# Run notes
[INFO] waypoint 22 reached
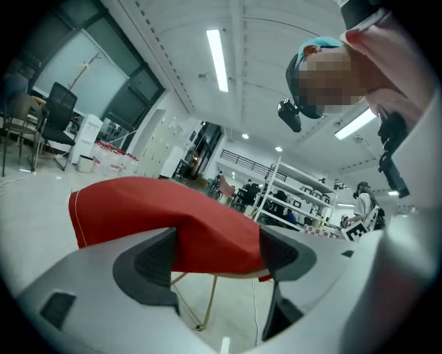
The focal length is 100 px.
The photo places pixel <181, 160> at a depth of 4.0 metres.
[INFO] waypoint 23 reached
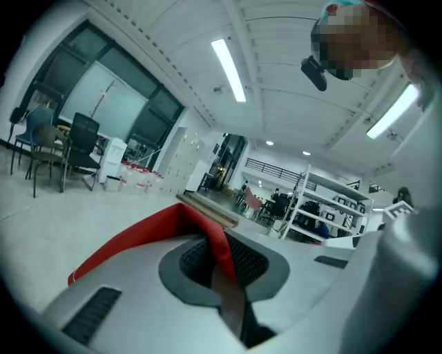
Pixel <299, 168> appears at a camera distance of 5.3 metres.
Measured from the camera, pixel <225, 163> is 5.7 metres away.
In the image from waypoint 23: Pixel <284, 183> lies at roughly 5.5 metres from the camera.
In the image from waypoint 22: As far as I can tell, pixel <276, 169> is 2.3 metres from the camera.
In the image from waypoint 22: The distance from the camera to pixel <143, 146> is 2.1 metres.
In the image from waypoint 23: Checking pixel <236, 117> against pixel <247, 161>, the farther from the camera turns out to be pixel <247, 161>.
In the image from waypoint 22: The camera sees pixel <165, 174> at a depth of 3.2 metres.
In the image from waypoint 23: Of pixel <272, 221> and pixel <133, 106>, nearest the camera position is pixel <133, 106>.
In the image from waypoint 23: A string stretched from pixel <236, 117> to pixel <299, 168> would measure 5.1 metres.
